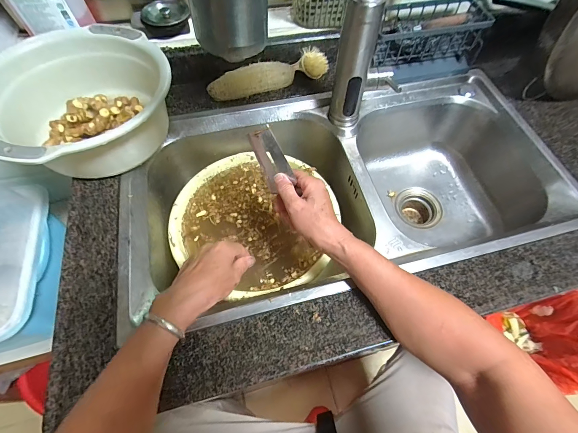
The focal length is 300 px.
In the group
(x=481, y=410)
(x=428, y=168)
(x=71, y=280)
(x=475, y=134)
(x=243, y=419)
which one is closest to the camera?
(x=481, y=410)

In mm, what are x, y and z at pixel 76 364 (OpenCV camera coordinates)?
(-252, 177, 366)

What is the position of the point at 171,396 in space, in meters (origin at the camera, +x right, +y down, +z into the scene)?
(-0.134, 0.207, 0.343)

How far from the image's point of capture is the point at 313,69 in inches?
23.58

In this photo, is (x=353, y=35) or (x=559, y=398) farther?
(x=353, y=35)

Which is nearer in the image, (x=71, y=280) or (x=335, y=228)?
(x=335, y=228)

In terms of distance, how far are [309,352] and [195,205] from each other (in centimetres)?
36.4

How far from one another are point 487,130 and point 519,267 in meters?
0.34

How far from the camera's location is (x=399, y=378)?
56.7 centimetres

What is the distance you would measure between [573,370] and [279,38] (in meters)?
0.76

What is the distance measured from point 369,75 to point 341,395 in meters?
0.99

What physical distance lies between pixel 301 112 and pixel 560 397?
0.56m

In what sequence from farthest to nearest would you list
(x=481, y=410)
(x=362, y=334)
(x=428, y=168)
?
(x=428, y=168) > (x=362, y=334) > (x=481, y=410)

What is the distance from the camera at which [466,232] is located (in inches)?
24.69

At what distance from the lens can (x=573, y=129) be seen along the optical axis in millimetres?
544

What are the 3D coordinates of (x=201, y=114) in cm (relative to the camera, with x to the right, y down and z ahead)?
(-16.2, -19.0, 57.5)

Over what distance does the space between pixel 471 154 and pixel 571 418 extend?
547mm

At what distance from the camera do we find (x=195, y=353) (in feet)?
1.20

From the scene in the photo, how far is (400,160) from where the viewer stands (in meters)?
0.71

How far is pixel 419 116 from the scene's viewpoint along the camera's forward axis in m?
0.65

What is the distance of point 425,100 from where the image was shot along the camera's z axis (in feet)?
2.03

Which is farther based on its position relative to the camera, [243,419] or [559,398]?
[243,419]

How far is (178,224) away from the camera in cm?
55.4
